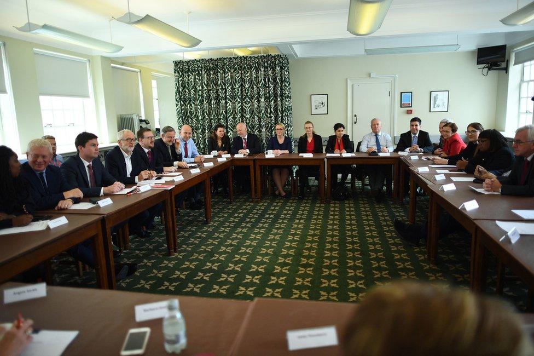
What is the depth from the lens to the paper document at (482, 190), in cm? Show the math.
Opposite edges: (469, 187), (500, 193)
Real span parallel to the image plane ≈ 27.0 cm
Span in the image = √((500 - 469)² + (193 - 187)²) = 32 px
Focal length ≈ 360 px
Distance from the camera = focal length · real span / span in the image = 360 · 27.0 / 32 = 303.8 cm
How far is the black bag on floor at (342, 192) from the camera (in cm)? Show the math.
Opposite edges: (341, 182), (341, 200)
Real span parallel to the image plane ≈ 29.7 cm
Span in the image = 200 - 182 = 18 px
Distance from the camera = focal length · real span / span in the image = 360 · 29.7 / 18 = 594.0 cm
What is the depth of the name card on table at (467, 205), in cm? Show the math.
Opposite edges: (459, 209), (478, 203)
Real span parallel to the image plane ≈ 13.6 cm
Span in the image = √((478 - 459)² + (209 - 203)²) = 20 px
Distance from the camera = focal length · real span / span in the image = 360 · 13.6 / 20 = 244.8 cm
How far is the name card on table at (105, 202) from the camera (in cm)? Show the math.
Opposite edges: (97, 204), (112, 200)
Real span parallel to the image plane ≈ 12.3 cm
Span in the image = √((112 - 97)² + (204 - 200)²) = 16 px
Distance from the camera = focal length · real span / span in the image = 360 · 12.3 / 16 = 276.8 cm
